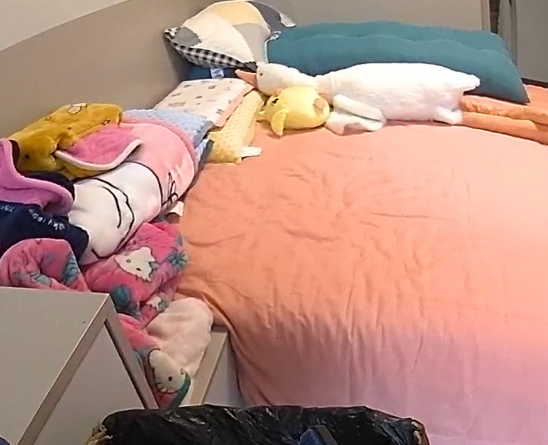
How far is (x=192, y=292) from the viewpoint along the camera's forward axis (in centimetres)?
81.3

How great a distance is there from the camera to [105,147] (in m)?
0.85

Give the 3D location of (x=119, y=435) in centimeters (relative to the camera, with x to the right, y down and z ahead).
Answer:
(-14.4, 20.5, 38.3)

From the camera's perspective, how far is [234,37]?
1.70 metres

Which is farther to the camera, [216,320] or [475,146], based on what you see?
[475,146]

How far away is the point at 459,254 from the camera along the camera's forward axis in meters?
0.87

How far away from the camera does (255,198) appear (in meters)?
1.08

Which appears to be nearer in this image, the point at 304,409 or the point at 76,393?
the point at 76,393

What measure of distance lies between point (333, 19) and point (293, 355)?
7.692 ft

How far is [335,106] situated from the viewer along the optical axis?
4.698 ft

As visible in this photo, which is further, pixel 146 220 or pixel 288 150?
pixel 288 150

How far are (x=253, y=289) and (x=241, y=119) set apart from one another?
750 mm

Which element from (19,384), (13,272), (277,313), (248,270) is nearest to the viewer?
(19,384)

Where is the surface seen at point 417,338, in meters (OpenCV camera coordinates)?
(0.253, 0.184, 0.737)

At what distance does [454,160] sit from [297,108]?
48.7 cm

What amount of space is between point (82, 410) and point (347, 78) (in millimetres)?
1341

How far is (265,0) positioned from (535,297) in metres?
2.38

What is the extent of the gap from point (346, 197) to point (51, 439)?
0.86 m

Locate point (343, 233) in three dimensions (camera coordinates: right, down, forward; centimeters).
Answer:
(14.5, 2.0, 94.4)

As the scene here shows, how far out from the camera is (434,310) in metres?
0.76

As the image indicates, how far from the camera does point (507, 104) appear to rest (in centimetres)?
141.9

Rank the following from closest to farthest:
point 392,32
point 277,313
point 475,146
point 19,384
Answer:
point 19,384 → point 277,313 → point 475,146 → point 392,32

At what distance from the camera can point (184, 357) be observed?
666mm
